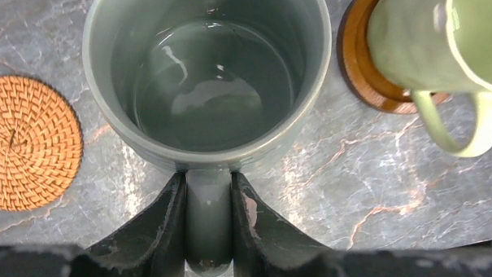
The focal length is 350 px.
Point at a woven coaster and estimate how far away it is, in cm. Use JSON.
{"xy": [10, 129], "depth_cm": 25.1}
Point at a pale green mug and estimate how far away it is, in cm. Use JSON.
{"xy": [477, 17], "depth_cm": 23.9}
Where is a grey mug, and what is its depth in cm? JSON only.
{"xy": [206, 50], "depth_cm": 16.8}
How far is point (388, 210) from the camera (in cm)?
29.9
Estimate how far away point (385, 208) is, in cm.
29.8
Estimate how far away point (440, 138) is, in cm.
23.2
